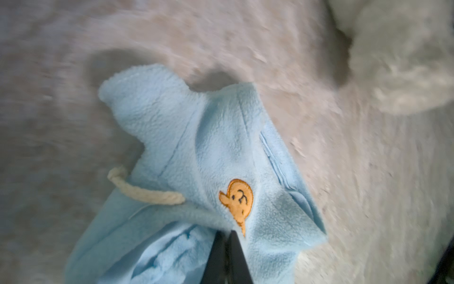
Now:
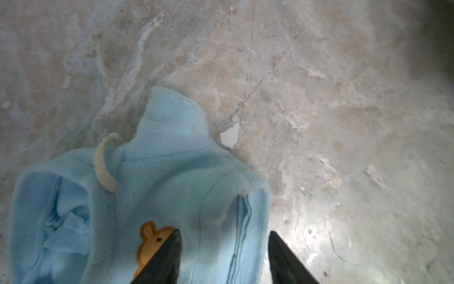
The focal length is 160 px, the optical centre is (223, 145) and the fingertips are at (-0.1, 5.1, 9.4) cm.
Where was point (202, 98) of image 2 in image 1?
[157, 56]
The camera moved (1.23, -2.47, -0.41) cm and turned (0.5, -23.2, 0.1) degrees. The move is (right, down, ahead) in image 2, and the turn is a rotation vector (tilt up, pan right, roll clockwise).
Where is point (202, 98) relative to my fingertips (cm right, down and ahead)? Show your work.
Match in image 1: (157, 56)
Lens distortion: small
Without the rotation = (157, 56) rotated by (-0.5, 23.2, -0.1) degrees = (225, 64)
Disparity in y = 64 − 98 = -34 px
Pixels from centre = 64 − 145 = -81 px
Depth = (focal length × move down − pixels from centre × move ahead) ÷ disparity = (160 × (-2.47) − (-81) × (-0.41)) ÷ (-34) = (-395.2 − 33.21) ÷ (-34) = -428.41 ÷ (-34) = 12.6 cm
Right of the camera ≈ -1.7 cm
Down from the camera ≈ -3.5 cm
From the fingertips = (right, down, depth) − fingertips = (-1.7, -3.5, 12.6) − (-0.1, 5.1, 9.4) = (-1.6, -8.6, 3.2) cm
Between the fingers? no
